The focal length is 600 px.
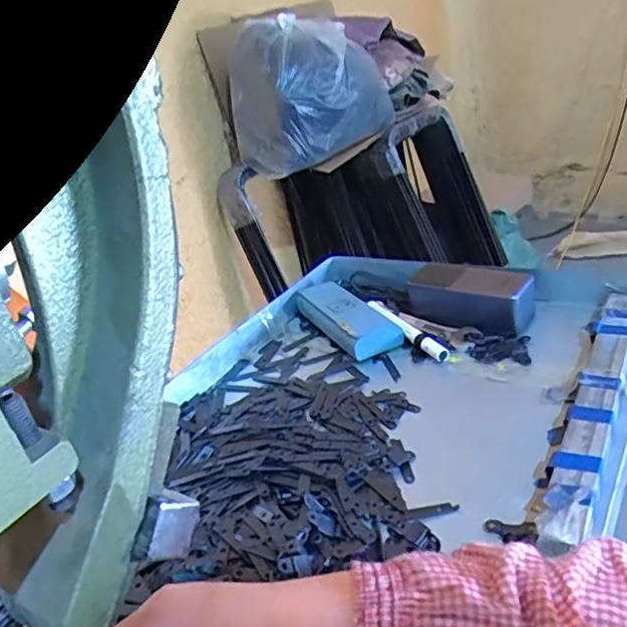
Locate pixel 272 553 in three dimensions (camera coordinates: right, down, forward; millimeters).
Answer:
(-28, 166, 415)

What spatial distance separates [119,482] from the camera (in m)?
0.204

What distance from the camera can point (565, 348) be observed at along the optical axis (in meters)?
0.588

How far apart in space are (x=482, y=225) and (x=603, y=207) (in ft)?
3.464

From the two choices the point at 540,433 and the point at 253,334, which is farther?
the point at 253,334

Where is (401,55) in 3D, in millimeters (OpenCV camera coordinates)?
(230, -676, 1568)

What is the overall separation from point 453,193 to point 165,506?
5.602 ft

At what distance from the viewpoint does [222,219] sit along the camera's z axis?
1607mm

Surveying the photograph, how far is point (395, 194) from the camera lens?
5.236 ft

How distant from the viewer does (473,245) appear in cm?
184.4

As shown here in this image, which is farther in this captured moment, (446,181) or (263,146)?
(446,181)

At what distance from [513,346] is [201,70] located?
46.58 inches

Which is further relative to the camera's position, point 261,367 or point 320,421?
point 261,367

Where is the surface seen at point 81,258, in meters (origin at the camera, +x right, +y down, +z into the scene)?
(-0.083, -0.020, 0.215)

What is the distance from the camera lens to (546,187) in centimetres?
252.7

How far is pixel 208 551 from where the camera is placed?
1.404 feet

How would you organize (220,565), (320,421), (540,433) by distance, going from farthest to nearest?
(320,421) > (540,433) > (220,565)

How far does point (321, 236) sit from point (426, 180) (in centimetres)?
38.4

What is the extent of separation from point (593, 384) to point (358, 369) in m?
0.228

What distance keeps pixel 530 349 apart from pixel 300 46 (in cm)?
98.9

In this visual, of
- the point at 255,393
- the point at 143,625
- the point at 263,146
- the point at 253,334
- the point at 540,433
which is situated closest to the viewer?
the point at 143,625

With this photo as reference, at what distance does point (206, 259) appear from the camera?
1.565m

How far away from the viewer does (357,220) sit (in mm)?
1708
